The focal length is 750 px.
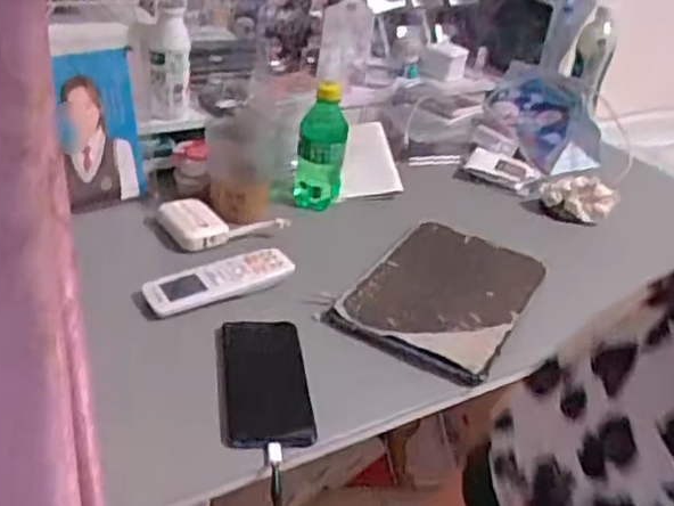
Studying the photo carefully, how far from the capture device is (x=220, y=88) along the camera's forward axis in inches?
42.62

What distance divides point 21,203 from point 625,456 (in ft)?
0.919

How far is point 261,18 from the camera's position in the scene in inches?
45.94

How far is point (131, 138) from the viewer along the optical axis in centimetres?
93.6

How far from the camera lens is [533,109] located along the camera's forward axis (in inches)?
48.23

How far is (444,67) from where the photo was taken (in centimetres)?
125.2

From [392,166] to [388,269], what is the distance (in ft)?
0.778

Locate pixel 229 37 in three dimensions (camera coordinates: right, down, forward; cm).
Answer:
(-15.6, -31.2, 108.1)

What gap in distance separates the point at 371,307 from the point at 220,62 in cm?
48.4

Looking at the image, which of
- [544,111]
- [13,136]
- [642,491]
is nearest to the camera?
[642,491]

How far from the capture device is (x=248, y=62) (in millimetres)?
1121

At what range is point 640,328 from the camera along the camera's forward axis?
235 mm

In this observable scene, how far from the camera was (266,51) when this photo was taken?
1171 mm

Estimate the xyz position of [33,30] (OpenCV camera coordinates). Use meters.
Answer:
(-0.128, -0.094, 0.313)

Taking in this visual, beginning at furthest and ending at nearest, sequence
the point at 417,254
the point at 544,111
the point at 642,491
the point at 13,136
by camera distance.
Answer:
the point at 544,111 → the point at 417,254 → the point at 13,136 → the point at 642,491

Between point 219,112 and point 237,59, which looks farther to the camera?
point 237,59

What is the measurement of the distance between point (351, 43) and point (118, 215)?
51.0cm

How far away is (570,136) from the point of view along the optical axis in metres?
1.188

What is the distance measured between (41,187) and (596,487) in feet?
0.945

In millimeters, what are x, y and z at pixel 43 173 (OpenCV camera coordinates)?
(-146, -40, 370)

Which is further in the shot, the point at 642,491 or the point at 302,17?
the point at 302,17

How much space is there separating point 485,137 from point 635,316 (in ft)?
3.222

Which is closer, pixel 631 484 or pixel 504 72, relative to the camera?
pixel 631 484
